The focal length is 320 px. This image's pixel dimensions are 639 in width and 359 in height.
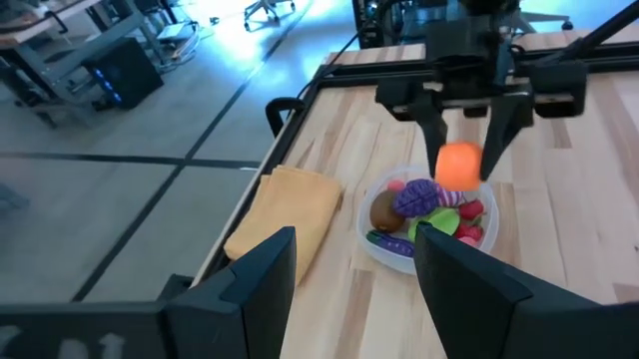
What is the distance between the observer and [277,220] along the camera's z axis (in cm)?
50.1

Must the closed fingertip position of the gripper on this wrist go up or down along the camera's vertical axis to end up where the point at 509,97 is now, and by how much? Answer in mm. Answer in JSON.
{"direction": "up", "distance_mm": 94}

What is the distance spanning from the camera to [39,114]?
3453 millimetres

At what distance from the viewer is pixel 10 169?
2825mm

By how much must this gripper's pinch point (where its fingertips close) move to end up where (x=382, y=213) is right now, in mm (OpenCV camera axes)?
(71, 23, 329)

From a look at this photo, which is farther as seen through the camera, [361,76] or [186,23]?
[186,23]

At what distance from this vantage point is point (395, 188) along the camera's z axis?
18.57 inches

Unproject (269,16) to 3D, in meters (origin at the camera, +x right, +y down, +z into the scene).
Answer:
(-0.699, -2.172, 4.193)

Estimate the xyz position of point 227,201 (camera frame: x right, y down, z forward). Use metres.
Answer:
(-0.546, 0.109, 1.847)

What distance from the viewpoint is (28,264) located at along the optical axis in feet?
6.135

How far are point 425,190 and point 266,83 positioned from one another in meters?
2.662

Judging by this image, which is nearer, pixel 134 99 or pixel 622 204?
pixel 622 204

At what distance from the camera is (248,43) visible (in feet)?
12.007

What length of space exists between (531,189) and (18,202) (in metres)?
3.155

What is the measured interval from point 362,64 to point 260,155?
137.2 centimetres

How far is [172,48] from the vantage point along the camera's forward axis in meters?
4.048

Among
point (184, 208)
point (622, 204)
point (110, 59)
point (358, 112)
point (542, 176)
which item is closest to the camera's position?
point (622, 204)

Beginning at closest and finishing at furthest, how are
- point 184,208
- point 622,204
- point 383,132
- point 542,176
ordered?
1. point 622,204
2. point 542,176
3. point 383,132
4. point 184,208

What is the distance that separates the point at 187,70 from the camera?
3.522m

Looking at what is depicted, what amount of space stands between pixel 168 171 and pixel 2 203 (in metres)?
1.389

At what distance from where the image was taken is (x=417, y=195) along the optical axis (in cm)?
41.2

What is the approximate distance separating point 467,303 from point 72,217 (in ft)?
8.647

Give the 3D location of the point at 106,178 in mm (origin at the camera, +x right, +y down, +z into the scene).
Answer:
(-1589, -36, 2354)

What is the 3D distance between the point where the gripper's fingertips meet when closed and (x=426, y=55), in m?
0.242

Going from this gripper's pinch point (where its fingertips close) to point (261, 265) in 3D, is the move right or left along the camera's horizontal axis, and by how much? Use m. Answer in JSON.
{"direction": "left", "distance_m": 0.024}

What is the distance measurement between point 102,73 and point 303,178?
128.22 inches
